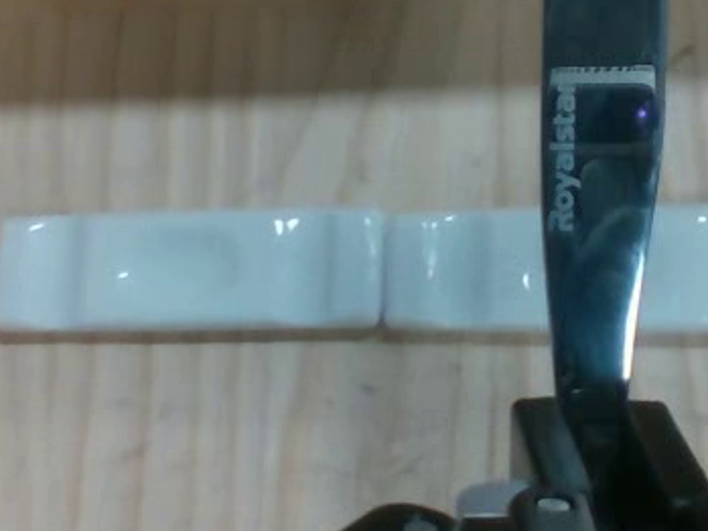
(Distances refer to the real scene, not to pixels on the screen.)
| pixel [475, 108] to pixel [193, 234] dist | 9 cm. |
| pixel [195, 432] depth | 34 cm. |
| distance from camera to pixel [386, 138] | 35 cm. |
